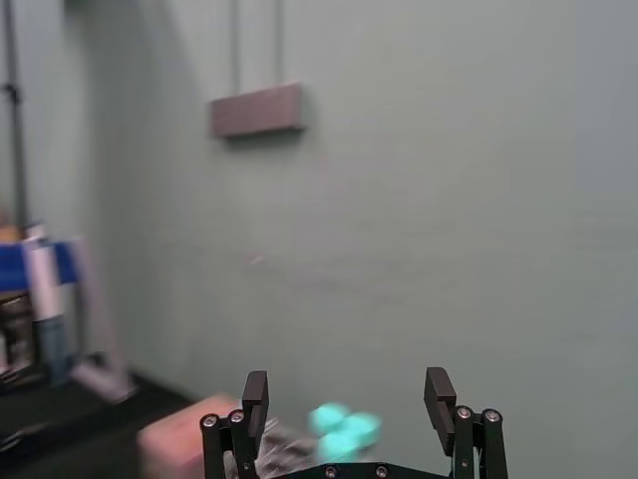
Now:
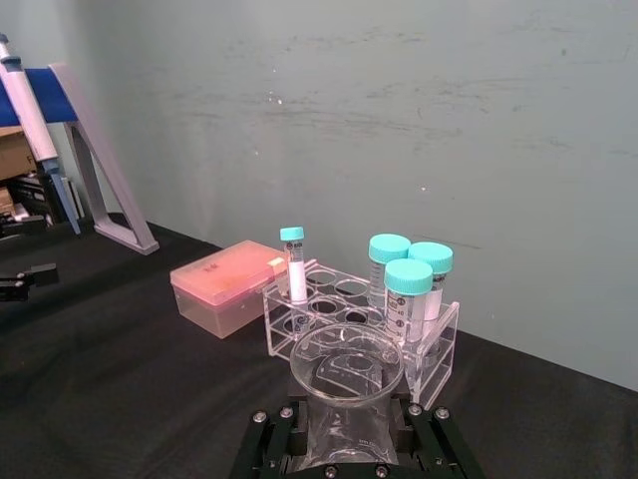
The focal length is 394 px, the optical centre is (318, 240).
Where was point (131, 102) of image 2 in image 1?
[127, 246]
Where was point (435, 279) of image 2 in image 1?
[361, 450]
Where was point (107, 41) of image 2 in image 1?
[116, 196]
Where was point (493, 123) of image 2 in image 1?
[432, 297]
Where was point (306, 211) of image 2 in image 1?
[276, 359]
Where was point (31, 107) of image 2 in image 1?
[49, 274]
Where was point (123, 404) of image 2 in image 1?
out of view
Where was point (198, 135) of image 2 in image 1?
[184, 281]
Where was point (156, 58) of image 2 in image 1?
[156, 214]
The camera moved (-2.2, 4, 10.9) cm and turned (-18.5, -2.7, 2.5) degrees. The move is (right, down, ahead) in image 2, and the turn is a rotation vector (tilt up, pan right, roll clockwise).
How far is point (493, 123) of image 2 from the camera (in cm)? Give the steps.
Same point in image 1: (432, 297)
Lens distortion: small
Without the rotation = (432, 297) rotated by (18.5, 2.7, -2.5) degrees = (453, 163)
Shift in x = 453 - 493 = -40 px
Pixels from centre = 453 - 318 = 135 px
Depth = (focal length * move right - pixels from centre * move ahead) / shift = (394 * (-2.2) - 135 * 10.9) / (-40) = (-866.8 - 1471.5) / (-40) = -2338.3 / (-40) = 58.5 cm
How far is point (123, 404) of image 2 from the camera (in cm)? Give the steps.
Same point in image 1: out of view, so can't triangulate
Depth ~ 33.5 cm
